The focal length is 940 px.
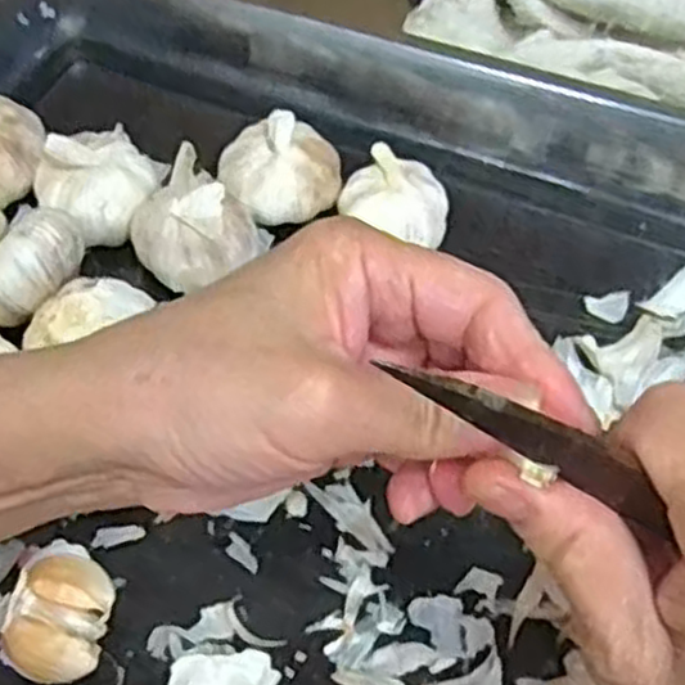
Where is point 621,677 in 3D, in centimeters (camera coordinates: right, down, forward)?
(6.1, 7.4, 21.5)

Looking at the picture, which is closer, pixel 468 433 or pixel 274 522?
pixel 468 433

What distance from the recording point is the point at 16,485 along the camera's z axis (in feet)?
0.79

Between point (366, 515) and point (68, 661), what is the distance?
0.402ft

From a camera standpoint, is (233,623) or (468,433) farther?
(233,623)

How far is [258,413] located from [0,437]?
7.0 cm

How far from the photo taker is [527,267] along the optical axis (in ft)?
1.50

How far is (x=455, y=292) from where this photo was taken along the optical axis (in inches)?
9.35

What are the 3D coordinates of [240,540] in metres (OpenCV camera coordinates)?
(-0.040, 0.077, 0.361)

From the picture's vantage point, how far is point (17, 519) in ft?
0.83

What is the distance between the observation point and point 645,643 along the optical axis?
8.43 inches

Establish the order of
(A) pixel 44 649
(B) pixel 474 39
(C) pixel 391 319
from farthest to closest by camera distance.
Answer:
(B) pixel 474 39 > (A) pixel 44 649 > (C) pixel 391 319

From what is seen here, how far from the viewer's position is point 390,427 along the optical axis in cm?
22.2

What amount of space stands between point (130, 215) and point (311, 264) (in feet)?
0.77

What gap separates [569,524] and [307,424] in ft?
0.21

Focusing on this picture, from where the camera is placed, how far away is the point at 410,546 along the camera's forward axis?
364 mm

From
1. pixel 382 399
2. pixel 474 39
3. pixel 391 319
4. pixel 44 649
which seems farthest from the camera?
pixel 474 39

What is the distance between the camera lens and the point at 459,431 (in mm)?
226

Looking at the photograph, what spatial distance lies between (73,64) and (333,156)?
189 mm

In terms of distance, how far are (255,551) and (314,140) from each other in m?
0.20

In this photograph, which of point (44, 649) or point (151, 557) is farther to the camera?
point (151, 557)

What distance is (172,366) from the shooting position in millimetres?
218

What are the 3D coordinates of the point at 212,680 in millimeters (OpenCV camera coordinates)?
(-44, 114, 316)
